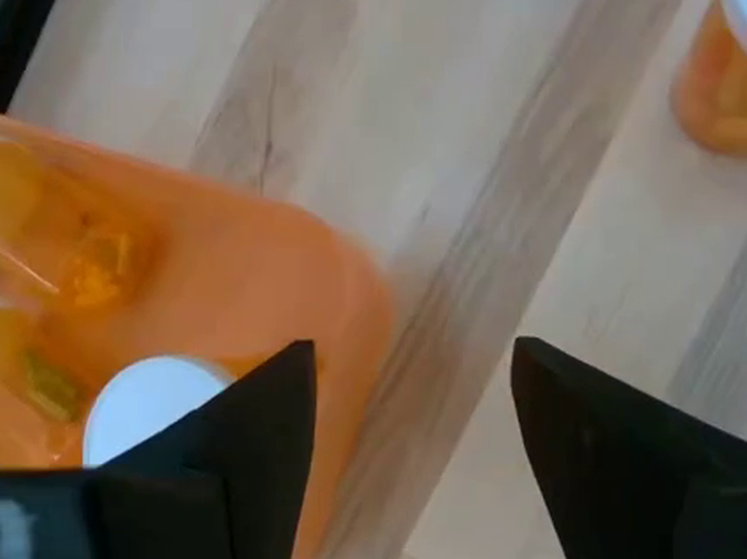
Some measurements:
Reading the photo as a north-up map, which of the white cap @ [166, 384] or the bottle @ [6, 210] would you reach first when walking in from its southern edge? the white cap
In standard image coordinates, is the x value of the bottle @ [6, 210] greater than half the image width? no
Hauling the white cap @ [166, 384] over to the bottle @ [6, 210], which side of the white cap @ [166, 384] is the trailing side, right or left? right
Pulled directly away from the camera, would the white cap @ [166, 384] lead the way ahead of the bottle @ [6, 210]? no
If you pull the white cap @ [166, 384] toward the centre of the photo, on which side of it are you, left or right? right
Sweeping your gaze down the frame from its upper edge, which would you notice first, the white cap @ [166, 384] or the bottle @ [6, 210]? the bottle
